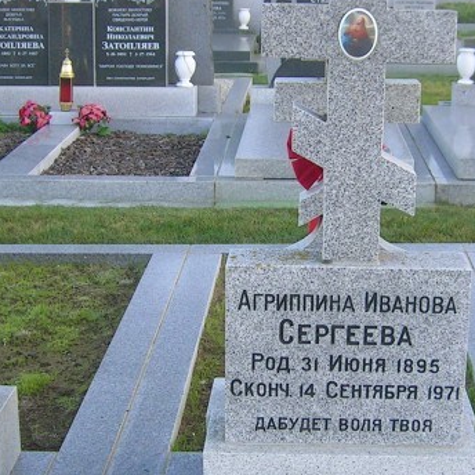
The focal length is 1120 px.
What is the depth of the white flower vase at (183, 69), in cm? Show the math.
Endpoints: (185, 50), (185, 87)
Actual size ≈ 26.9 cm
Apparent size = 87 - 50 = 37 px
Depth = focal length · actual size / apparent size = 1120 · 26.9 / 37 = 814.3 cm
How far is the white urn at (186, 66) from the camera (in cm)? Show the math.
Endpoints: (185, 50), (185, 87)
Actual size ≈ 26.7 cm
Apparent size = 87 - 50 = 37 px
Depth = focal length · actual size / apparent size = 1120 · 26.7 / 37 = 808.2 cm
